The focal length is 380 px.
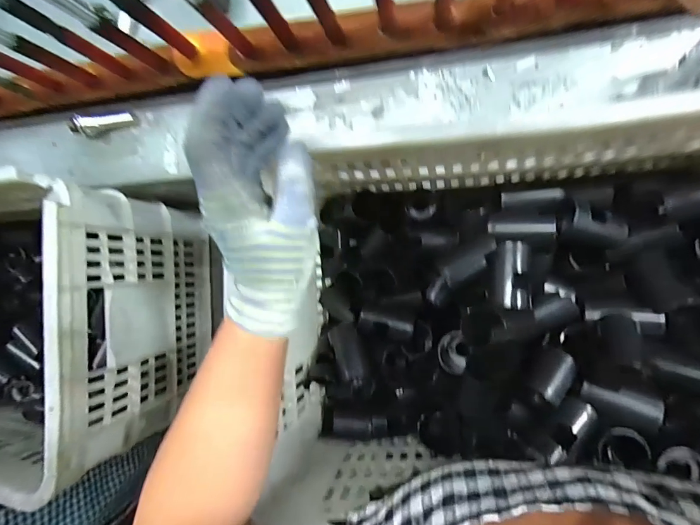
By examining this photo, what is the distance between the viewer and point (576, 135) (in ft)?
1.027

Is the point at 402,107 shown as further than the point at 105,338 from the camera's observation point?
No

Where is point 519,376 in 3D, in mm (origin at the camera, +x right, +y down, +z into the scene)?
(171, 115, 383)

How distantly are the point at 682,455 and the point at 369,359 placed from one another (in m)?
0.301

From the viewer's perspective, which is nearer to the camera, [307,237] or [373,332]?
[307,237]

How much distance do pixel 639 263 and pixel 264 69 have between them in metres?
0.446

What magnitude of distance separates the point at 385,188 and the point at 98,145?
36.3cm

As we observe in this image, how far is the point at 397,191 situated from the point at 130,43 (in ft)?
1.066

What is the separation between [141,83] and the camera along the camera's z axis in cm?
43.8

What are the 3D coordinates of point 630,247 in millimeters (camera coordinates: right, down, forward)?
(289, -15, 393)

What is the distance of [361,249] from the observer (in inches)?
19.56

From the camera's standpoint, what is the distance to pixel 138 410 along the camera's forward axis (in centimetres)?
48.7

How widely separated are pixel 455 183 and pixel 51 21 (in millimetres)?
436

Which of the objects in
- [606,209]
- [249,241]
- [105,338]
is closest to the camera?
[249,241]

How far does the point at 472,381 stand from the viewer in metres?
0.389

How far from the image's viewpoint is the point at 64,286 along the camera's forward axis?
389mm

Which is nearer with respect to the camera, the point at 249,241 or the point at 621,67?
the point at 249,241

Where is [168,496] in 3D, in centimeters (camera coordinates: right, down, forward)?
(-13.1, 16.9, 27.5)

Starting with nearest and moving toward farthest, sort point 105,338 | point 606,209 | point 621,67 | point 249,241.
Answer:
point 249,241
point 621,67
point 606,209
point 105,338

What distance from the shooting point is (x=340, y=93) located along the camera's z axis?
41.6 centimetres

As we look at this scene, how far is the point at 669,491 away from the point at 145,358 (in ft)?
1.739

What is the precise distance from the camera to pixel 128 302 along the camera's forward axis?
48.2cm

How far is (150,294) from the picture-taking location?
0.521m
